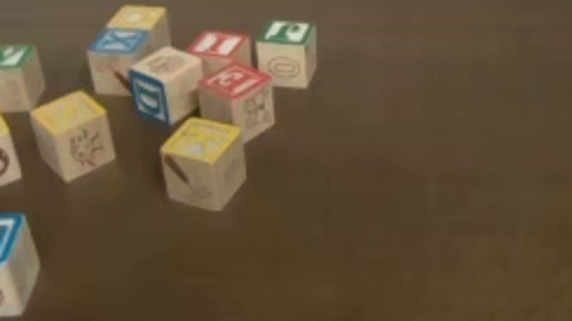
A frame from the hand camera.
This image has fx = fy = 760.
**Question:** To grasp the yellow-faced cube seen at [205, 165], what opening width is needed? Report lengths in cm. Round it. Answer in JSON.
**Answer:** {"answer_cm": 4}

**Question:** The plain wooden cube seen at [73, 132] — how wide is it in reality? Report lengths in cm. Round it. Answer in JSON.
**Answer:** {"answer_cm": 4}

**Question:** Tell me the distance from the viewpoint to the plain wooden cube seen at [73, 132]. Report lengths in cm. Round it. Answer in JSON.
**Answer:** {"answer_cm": 39}

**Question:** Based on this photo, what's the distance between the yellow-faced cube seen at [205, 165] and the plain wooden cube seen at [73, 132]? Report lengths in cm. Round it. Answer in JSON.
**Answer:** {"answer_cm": 8}

